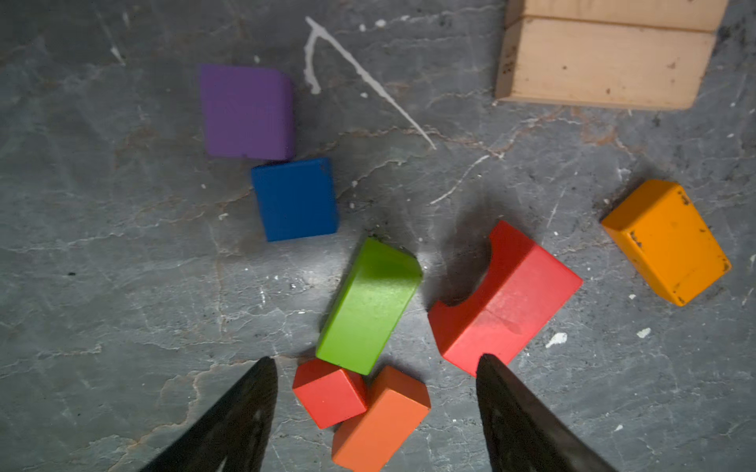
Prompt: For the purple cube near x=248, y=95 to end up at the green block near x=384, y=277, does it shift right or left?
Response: Right.

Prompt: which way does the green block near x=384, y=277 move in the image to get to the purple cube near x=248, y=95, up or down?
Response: Up.

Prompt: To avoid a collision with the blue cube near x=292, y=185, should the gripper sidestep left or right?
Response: Right.

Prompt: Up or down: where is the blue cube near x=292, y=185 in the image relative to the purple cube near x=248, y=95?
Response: Down.

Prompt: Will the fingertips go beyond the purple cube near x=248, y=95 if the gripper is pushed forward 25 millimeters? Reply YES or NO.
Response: NO.

